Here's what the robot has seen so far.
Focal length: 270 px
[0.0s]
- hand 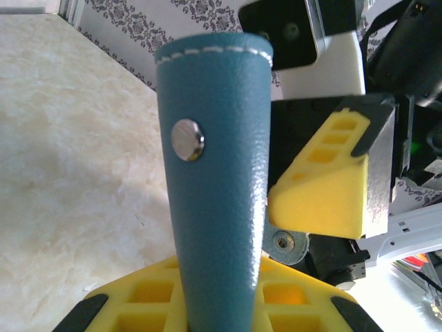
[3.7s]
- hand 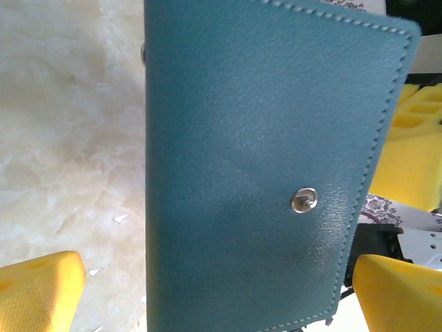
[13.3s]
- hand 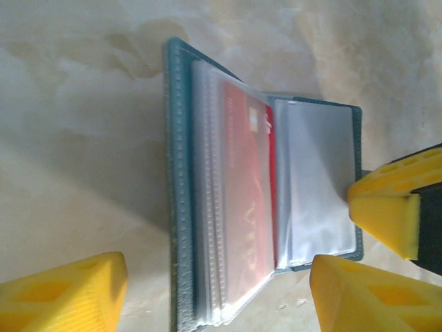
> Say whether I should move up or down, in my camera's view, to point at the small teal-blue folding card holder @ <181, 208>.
up
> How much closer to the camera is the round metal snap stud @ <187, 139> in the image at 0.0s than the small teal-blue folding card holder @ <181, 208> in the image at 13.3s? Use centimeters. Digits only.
4
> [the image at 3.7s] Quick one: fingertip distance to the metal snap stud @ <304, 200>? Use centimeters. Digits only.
4
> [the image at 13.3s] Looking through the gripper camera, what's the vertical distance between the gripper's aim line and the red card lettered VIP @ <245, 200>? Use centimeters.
1 up
